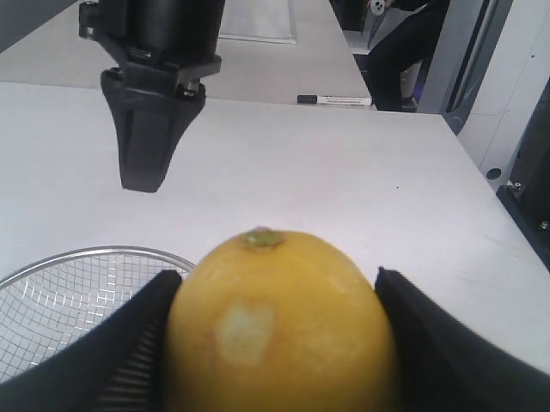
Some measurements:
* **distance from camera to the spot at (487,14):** 106 centimetres
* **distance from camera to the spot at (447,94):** 122 centimetres
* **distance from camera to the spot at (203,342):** 8 centimetres
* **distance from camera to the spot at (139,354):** 8 centimetres
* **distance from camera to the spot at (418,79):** 214 centimetres
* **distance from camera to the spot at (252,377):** 8 centimetres
